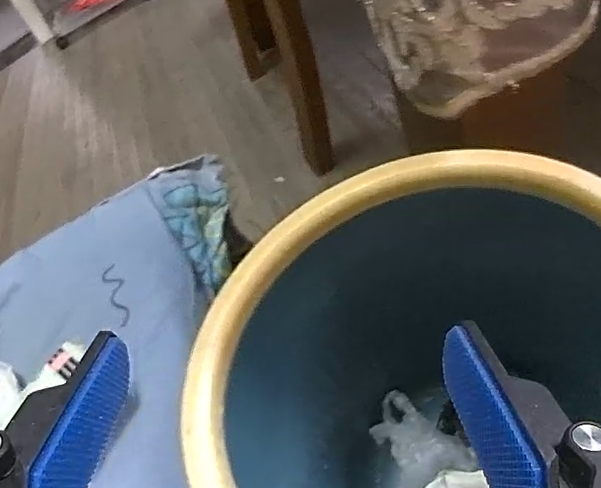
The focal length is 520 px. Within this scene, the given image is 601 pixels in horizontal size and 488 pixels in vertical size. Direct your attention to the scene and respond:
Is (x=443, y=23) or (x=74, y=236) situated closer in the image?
(x=443, y=23)

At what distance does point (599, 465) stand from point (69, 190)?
0.951m

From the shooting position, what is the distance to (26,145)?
1.066 meters

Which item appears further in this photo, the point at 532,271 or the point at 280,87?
the point at 280,87

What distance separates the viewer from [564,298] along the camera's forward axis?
0.994 ft

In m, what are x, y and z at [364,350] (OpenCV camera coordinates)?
(0.047, 0.079, 0.380)

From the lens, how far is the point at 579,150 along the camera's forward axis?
58.0 cm

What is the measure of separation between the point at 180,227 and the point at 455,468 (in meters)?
0.281

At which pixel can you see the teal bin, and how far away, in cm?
(204,406), 24.7 cm

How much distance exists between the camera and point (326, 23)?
940mm

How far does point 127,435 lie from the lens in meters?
0.280

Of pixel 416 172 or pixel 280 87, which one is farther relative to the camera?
pixel 280 87

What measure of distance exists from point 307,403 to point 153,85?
2.796ft

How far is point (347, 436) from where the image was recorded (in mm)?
400

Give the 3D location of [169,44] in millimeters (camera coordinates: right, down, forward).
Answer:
(-302, -458, 1114)

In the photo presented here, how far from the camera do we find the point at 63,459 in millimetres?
81

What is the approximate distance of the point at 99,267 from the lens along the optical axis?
36.8 cm

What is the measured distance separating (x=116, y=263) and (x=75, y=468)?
294mm
